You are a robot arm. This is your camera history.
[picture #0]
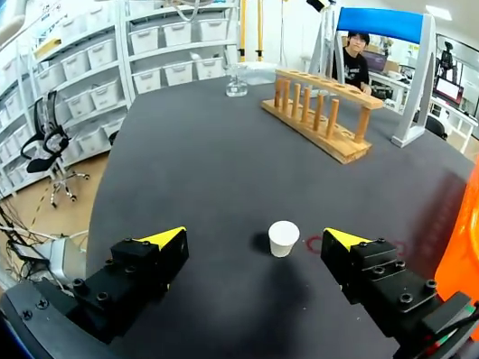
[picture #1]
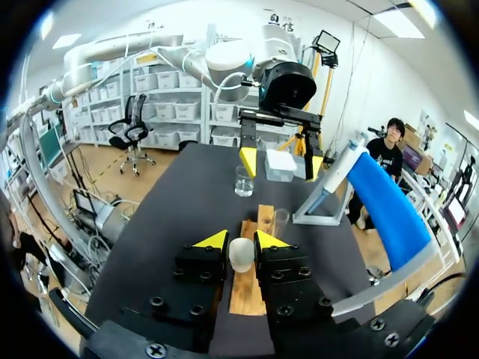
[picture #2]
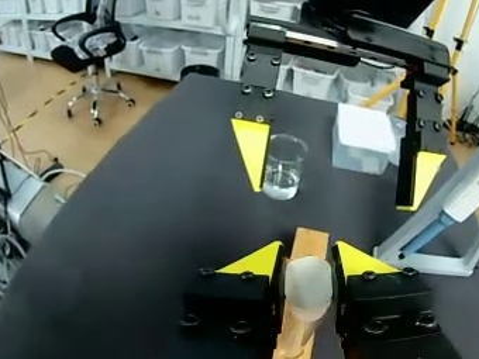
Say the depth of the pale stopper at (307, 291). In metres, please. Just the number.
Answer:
0.09
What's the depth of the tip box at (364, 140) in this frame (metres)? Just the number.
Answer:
0.47
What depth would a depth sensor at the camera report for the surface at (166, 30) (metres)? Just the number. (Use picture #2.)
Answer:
2.21
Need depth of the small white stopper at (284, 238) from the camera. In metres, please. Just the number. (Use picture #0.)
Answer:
0.12
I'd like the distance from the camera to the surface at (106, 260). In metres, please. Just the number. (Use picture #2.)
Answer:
0.37
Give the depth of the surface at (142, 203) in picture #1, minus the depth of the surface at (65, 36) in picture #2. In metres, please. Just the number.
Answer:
-1.77
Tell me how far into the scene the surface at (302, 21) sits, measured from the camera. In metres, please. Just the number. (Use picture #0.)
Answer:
2.02
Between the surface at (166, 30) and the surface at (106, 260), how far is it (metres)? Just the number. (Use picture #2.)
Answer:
2.31
